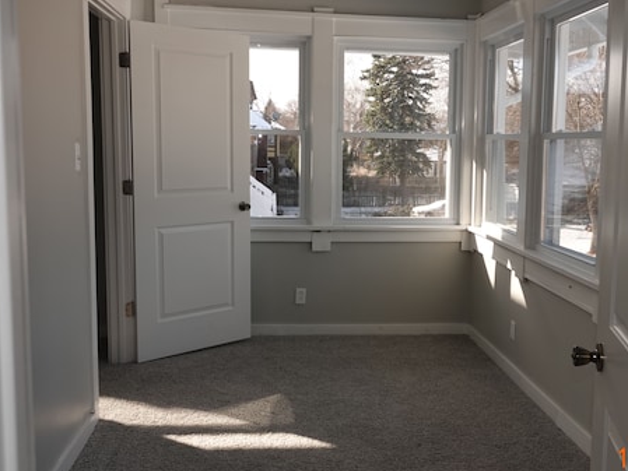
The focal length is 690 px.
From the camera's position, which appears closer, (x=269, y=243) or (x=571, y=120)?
(x=571, y=120)

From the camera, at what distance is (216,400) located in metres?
3.61

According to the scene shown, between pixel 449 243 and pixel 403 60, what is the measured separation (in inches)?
52.1

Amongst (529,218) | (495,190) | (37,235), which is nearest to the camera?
(37,235)

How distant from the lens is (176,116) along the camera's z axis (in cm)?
420

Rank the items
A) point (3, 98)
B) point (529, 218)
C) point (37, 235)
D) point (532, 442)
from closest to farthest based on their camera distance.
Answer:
point (3, 98) → point (37, 235) → point (532, 442) → point (529, 218)

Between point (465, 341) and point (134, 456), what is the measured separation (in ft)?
8.11

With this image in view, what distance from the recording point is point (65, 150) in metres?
2.85

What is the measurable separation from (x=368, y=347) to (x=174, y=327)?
125 centimetres

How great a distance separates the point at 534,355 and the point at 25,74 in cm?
275

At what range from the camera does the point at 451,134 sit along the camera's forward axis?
4757 mm

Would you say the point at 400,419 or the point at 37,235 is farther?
the point at 400,419

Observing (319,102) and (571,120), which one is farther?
(319,102)

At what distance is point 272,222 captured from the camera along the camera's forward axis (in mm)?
4781

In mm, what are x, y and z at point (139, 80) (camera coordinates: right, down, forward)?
(-1010, -901, 4047)

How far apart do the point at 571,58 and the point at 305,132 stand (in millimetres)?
1973

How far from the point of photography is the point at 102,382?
3908mm

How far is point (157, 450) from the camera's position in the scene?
10.0 feet

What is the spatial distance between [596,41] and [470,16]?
168 centimetres

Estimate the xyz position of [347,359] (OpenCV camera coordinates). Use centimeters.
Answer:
(21, 77, 428)

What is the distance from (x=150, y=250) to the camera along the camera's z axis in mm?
4192

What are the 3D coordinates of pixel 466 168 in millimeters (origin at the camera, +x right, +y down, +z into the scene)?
(1054, -464, 4682)

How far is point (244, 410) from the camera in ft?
11.4
